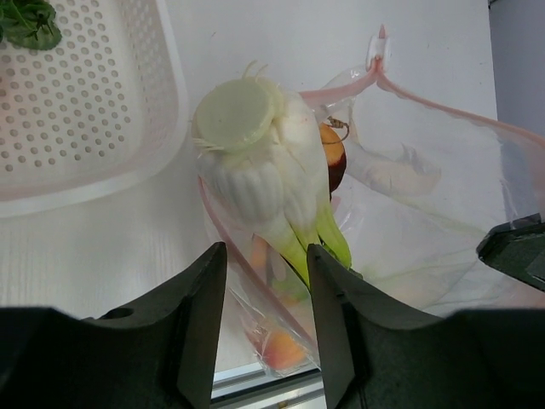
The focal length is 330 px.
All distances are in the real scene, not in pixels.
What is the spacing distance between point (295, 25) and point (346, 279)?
0.451 m

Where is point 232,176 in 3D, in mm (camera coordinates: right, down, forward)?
(-16, -12, 127)

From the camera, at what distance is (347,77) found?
19.56 inches

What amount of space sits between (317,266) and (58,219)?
281 millimetres

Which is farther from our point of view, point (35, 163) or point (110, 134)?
point (110, 134)

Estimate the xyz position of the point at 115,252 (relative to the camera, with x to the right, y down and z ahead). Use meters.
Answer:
(-0.156, 0.044, 0.326)

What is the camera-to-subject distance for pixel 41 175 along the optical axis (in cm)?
29.9

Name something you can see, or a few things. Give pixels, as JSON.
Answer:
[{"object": "pink zipper", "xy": [341, 90]}]

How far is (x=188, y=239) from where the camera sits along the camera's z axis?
362 millimetres

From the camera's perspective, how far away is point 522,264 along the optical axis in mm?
116

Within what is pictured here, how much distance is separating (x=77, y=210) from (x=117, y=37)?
0.592 ft

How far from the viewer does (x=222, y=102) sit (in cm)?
12.8

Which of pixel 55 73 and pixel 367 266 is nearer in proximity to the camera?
pixel 55 73

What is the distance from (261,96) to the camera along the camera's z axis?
0.412 feet

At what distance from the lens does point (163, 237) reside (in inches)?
13.77

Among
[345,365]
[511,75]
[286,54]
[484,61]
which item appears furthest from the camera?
[511,75]

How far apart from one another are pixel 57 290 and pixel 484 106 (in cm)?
79.8

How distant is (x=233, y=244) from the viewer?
168 mm
